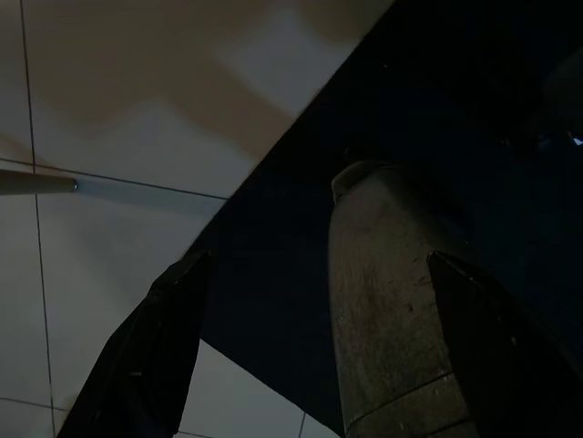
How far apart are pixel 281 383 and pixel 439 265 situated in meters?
0.731

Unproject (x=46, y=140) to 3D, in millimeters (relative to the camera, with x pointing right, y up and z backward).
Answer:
(-438, 142, -630)

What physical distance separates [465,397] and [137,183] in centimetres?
64.5

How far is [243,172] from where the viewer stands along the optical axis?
622mm

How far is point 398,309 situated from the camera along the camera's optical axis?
117 mm

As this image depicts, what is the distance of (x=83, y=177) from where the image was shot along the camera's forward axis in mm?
640

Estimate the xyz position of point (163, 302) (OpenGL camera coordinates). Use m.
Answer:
(-0.028, -0.018, -0.078)

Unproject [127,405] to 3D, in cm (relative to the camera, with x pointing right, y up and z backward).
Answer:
(-3.1, -3.5, -6.6)

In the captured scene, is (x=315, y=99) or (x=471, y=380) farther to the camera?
(x=315, y=99)

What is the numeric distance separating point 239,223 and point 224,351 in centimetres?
27.4

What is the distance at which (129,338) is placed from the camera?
71 mm

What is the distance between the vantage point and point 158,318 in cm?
7.5

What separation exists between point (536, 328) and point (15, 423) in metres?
1.149

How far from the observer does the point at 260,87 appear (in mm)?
576

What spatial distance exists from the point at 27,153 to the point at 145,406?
746 millimetres

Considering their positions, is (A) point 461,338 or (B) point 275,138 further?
(B) point 275,138

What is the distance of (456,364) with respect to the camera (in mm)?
92

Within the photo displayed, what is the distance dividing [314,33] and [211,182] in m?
0.296

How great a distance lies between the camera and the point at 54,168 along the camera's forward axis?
63.8cm

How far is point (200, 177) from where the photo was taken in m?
0.626
